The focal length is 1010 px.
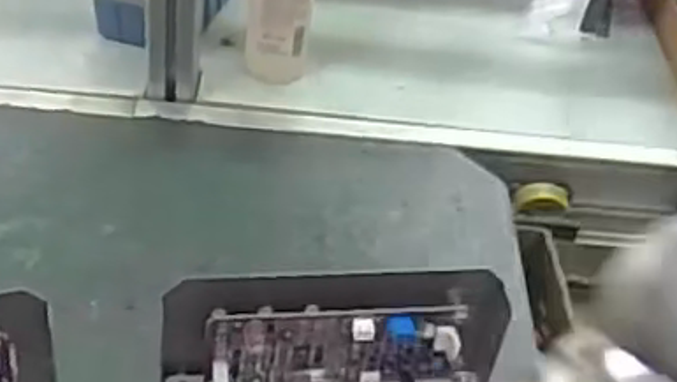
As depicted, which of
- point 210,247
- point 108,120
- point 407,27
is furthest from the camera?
point 407,27

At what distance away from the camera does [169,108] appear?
2.672ft

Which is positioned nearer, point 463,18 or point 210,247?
point 210,247

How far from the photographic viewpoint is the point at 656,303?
172mm

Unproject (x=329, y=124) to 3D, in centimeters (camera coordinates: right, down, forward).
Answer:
(-0.7, -5.5, 83.4)

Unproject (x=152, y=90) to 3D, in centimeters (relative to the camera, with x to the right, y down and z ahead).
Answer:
(-15.2, -8.2, 81.5)

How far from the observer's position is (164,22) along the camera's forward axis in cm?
76.3

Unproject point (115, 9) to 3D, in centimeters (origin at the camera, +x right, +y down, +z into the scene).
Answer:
(-18.8, -15.2, 83.6)

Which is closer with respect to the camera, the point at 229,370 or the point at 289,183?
the point at 229,370

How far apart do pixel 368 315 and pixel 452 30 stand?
21.70 inches

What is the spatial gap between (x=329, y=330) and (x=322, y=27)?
0.523 metres

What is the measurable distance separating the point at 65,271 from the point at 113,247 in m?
0.038

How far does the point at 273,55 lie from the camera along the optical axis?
824 millimetres

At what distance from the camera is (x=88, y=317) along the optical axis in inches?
25.44

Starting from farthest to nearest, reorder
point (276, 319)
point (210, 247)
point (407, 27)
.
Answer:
point (407, 27)
point (210, 247)
point (276, 319)

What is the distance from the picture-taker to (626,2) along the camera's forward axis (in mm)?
981

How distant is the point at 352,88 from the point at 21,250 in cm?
31.8

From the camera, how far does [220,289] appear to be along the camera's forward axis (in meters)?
0.439

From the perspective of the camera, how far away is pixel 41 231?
694mm

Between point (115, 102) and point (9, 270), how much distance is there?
0.195 metres

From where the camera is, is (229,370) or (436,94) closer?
(229,370)

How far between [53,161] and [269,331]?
0.381 m

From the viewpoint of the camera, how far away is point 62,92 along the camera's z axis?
0.812 metres
